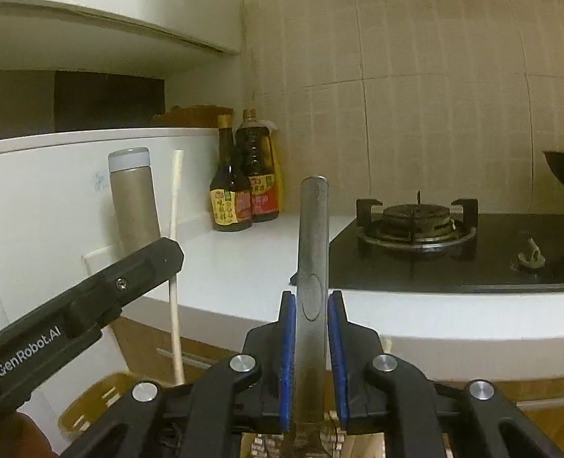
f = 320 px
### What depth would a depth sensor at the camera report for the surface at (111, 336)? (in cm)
49.9 cm

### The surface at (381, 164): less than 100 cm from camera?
yes

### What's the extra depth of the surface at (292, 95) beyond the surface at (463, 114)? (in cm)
18.5 cm

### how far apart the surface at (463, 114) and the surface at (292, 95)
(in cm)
46.8 cm

